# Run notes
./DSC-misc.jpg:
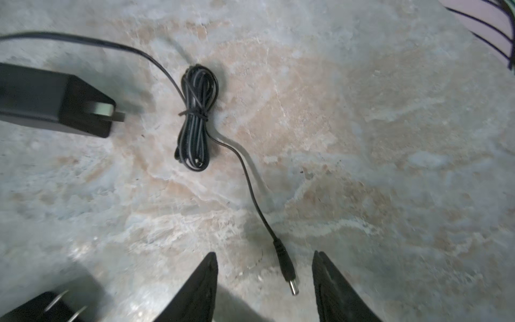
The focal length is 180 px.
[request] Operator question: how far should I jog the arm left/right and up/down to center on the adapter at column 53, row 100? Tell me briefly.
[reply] Approximately 10.9cm to the left and 7.0cm up.
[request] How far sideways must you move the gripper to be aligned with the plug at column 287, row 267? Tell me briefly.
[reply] About 1.7cm to the right, I think.
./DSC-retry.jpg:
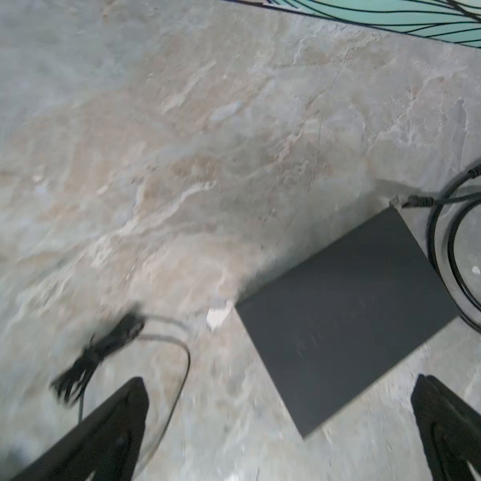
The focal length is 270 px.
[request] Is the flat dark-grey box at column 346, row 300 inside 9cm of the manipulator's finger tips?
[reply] No
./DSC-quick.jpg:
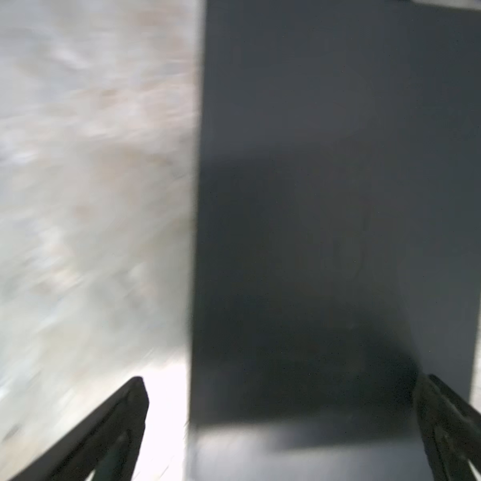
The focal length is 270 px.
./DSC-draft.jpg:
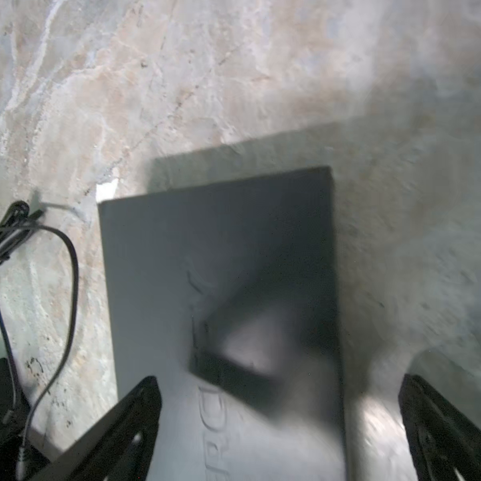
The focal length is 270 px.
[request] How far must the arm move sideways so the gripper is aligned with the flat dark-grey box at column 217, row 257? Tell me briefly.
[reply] That's 2.1cm to the left.
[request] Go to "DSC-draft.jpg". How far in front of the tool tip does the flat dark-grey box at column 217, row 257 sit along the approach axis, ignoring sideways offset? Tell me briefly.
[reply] I'd say 2.1cm.
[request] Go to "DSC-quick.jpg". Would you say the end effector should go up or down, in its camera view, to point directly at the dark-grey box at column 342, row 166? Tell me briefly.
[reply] Up, toward the dark-grey box at column 342, row 166.
